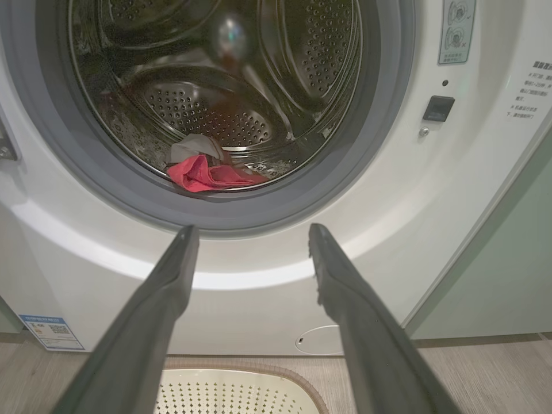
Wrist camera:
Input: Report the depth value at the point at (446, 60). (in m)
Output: 0.229 m
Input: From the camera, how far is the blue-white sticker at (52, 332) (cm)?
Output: 43.7 cm
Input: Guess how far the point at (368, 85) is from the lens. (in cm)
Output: 24.9 cm
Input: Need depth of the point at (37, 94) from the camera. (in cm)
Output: 21.9 cm
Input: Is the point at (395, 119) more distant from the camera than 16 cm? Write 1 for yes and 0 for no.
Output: 1
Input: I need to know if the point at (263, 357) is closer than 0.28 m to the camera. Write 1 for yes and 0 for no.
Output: 0
